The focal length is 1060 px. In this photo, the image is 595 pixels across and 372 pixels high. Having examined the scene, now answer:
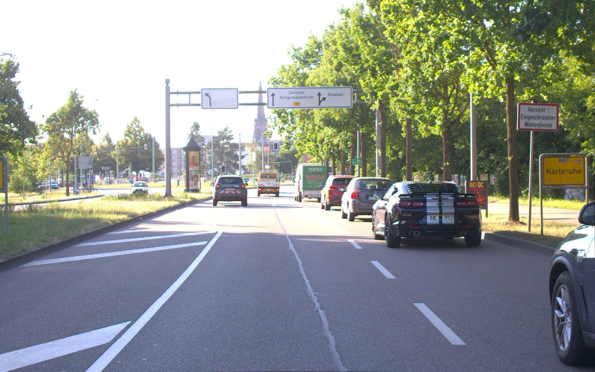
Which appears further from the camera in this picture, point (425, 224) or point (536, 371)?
point (425, 224)

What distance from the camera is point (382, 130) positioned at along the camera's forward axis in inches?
2685

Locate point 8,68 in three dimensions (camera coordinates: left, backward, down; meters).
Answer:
(20.91, -77.30, -8.25)

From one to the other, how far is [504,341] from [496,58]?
1964 cm

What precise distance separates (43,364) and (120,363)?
0.62 metres

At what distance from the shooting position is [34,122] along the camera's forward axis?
76.4m

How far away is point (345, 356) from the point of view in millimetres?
8898

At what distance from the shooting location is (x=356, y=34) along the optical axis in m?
55.7

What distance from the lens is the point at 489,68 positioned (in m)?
28.2

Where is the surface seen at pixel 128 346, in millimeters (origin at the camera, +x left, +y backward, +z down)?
(1479, -9411, 1446)

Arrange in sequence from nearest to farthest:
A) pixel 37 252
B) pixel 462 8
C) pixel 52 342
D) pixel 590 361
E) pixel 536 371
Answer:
pixel 590 361, pixel 536 371, pixel 52 342, pixel 37 252, pixel 462 8

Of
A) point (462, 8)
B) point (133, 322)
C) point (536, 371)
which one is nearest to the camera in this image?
point (536, 371)

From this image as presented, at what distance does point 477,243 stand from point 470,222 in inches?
16.6

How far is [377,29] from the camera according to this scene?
1849 inches

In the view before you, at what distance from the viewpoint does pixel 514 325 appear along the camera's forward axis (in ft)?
35.2

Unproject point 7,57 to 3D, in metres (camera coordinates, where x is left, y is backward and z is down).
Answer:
(20.96, -77.29, -9.00)

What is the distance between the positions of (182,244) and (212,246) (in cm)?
109

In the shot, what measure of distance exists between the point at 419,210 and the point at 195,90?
4291 cm

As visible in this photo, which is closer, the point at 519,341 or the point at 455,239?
the point at 519,341

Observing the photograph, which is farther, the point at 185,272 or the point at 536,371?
the point at 185,272

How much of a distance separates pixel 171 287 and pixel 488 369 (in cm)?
666

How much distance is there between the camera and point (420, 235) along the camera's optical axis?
2032 centimetres

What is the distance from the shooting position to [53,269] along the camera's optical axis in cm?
1682
